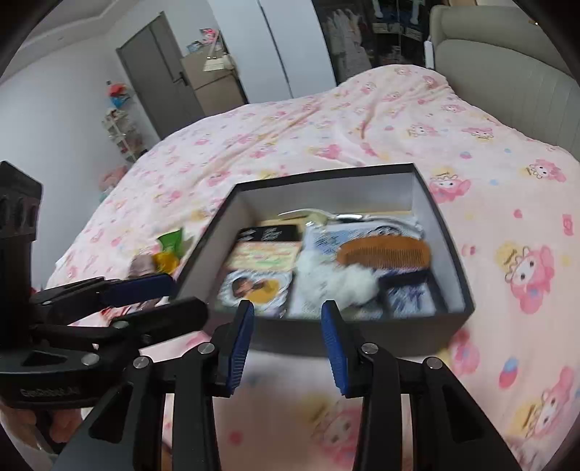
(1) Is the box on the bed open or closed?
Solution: The box is open at the top.
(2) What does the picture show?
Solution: A black gripper reaches over a bed with pink cartoon-print bedding, where a dark box holds a brown-backed brush, something white and fluffy, and other small items.
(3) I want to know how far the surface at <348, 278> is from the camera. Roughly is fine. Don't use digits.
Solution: eight inches
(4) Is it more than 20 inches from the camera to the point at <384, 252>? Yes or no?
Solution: no
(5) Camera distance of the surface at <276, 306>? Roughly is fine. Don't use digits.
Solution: ten inches
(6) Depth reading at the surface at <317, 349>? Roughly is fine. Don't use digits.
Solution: eight inches
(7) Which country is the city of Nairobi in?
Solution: Kenya
